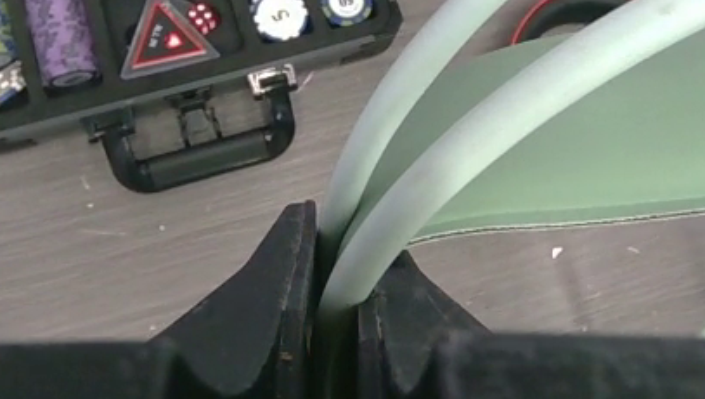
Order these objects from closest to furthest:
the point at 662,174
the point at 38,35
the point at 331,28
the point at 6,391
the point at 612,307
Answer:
1. the point at 6,391
2. the point at 662,174
3. the point at 38,35
4. the point at 331,28
5. the point at 612,307

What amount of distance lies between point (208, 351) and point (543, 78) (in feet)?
0.152

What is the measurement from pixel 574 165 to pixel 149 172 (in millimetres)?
478

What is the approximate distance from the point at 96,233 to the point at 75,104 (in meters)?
0.101

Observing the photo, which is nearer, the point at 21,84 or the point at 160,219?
the point at 21,84

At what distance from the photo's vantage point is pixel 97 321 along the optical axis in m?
0.553

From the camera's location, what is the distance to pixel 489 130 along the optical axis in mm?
86

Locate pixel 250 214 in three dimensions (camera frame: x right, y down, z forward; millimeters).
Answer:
(-78, 10, 577)

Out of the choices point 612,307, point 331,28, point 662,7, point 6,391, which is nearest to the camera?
point 6,391

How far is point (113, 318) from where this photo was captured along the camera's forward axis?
55.5 cm

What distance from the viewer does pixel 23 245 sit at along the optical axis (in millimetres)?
552

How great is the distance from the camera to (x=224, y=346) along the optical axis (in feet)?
0.256

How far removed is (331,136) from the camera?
1.943 ft

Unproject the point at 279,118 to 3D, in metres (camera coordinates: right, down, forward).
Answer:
(-0.055, -0.061, 0.558)

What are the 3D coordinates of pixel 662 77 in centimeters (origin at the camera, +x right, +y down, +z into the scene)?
(4.5, -1.8, 10.9)

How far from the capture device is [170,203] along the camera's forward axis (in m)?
0.570

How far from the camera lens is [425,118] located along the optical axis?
10.6 centimetres

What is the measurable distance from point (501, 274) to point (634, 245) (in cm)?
11.5

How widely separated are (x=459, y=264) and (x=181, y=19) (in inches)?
11.12

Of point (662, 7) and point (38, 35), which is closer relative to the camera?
point (662, 7)

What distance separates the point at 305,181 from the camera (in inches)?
23.03

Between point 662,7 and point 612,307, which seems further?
point 612,307

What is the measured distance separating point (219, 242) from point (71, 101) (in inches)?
5.85
